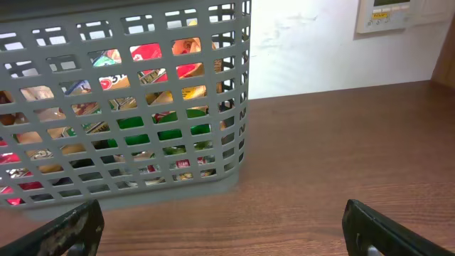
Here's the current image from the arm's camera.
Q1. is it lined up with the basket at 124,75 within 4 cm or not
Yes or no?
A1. No

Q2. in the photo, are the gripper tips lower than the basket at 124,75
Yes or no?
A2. Yes.

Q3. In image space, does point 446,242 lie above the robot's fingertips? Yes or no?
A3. No.

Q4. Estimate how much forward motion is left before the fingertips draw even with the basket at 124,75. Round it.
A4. 6 in along the approach axis.

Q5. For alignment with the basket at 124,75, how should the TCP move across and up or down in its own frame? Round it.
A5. You'd move 4 in to the left and 1 in up.

